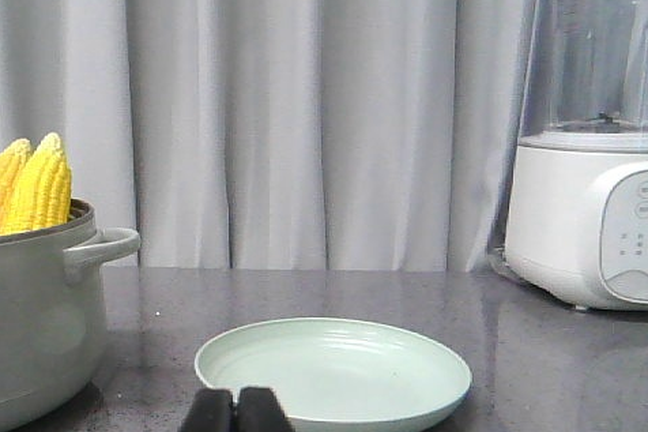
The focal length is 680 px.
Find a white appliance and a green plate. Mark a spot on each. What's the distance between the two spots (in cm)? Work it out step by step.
White appliance: pixel (588, 222), depth ≈ 65.3 cm
Green plate: pixel (350, 379), depth ≈ 50.8 cm
Gap across the image ≈ 27.8 cm
Depth gap = 65.3 - 50.8 = 14.5 cm
Total distance = √(gap across the image² + depth gap²) = √(27.8² + 14.5²) = 31.4 cm
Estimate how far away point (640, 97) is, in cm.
69.7
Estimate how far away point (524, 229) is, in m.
0.747
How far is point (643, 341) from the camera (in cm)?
61.2
